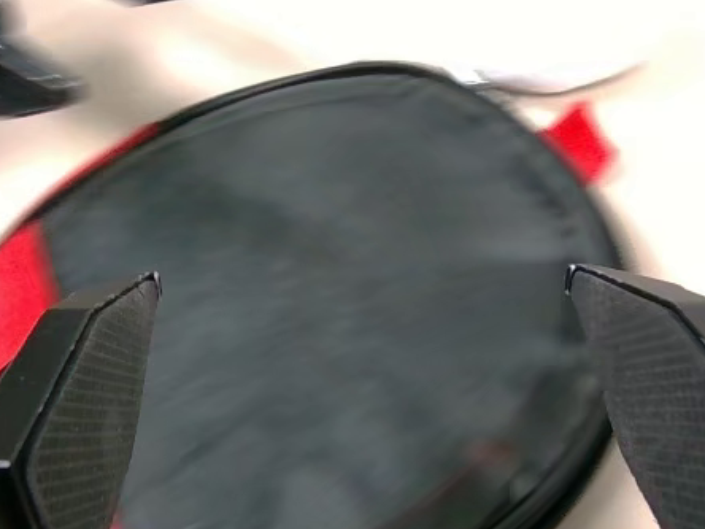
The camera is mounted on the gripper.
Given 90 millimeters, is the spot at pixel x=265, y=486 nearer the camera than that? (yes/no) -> no
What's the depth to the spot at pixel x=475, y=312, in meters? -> 0.184
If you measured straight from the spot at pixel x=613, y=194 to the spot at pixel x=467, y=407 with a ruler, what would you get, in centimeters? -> 8.9
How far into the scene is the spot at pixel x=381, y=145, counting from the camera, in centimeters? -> 22.1
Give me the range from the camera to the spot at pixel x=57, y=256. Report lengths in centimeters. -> 20.8
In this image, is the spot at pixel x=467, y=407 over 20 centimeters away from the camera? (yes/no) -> no
